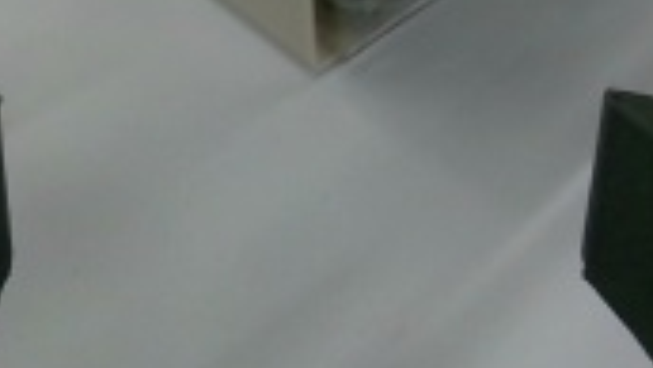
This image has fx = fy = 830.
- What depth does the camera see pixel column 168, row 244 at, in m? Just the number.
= 0.199
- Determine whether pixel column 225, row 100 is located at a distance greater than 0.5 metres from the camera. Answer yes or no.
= No.
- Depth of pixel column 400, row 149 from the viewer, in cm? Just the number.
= 22.3
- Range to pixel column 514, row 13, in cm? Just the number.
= 25.8
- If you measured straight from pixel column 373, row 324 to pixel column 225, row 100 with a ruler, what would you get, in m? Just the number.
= 0.073
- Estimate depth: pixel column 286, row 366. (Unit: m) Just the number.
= 0.186
